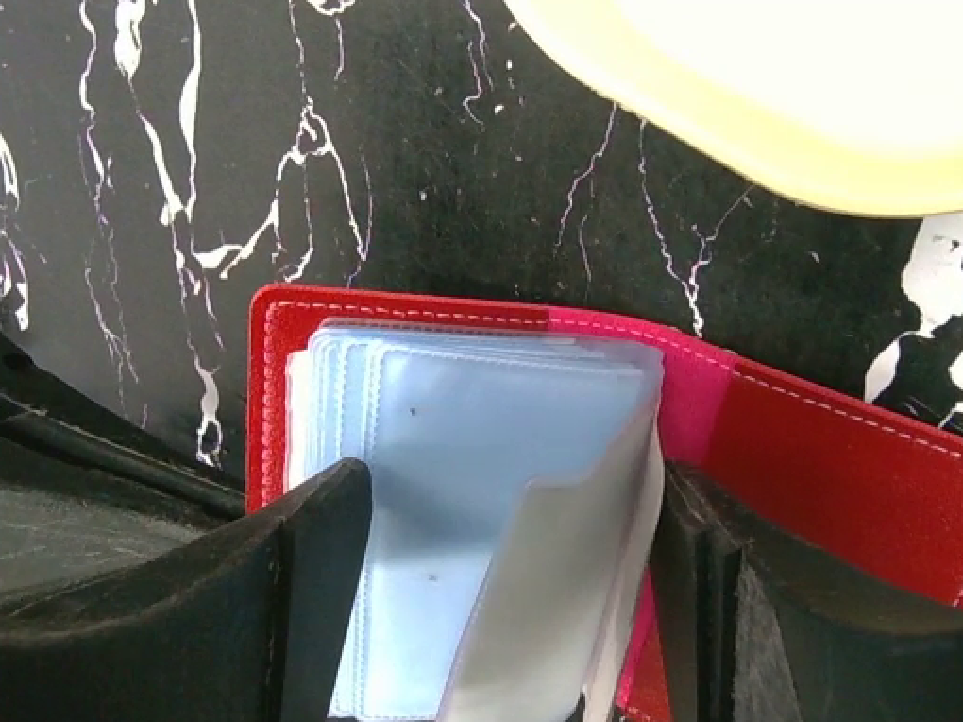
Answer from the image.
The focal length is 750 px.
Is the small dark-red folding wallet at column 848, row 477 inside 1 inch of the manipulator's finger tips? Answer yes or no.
no
